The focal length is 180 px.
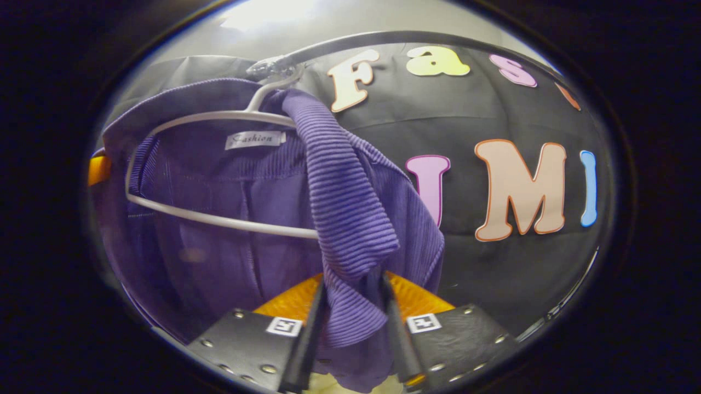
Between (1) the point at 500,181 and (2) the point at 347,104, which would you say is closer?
(1) the point at 500,181

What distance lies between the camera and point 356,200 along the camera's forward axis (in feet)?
0.310

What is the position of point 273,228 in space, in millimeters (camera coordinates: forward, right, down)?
(123, -61, 24)

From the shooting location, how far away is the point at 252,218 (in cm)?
12.7

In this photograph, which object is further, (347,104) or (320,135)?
(347,104)

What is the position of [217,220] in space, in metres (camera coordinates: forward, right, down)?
(0.107, -0.106, 0.017)

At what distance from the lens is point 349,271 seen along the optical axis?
9.1cm

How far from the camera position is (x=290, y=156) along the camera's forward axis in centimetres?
13.1

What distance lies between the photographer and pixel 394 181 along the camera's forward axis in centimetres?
13.4

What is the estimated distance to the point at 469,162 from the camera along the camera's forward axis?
0.407 meters

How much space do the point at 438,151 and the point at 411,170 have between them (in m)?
0.111

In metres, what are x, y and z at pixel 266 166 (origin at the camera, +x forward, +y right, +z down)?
(0.130, -0.070, -0.033)

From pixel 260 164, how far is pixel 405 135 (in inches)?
19.49

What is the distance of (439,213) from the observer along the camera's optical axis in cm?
47.4

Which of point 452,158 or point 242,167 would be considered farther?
point 452,158

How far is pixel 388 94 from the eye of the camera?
0.517 m

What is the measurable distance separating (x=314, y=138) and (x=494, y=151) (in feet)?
1.616

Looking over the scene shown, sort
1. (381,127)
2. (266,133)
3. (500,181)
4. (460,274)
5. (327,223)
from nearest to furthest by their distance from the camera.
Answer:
(327,223)
(266,133)
(500,181)
(460,274)
(381,127)

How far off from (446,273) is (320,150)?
56.6cm

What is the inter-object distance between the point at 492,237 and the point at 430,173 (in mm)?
300

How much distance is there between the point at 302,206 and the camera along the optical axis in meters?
0.135

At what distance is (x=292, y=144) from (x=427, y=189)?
45.0 cm

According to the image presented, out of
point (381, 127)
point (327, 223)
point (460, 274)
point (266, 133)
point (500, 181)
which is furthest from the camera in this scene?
point (381, 127)
